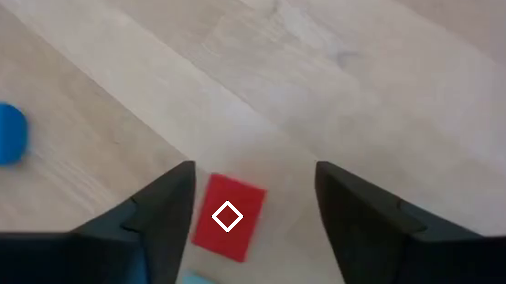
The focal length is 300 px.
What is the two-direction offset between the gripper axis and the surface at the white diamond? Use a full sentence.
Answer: The planar move that aligns the end effector with the surface at the white diamond is 0.010 metres to the left and 0.040 metres down.
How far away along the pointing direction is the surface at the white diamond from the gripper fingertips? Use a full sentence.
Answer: Looking down the gripper's axis, the fingertips are behind the surface at the white diamond by 0.026 metres.
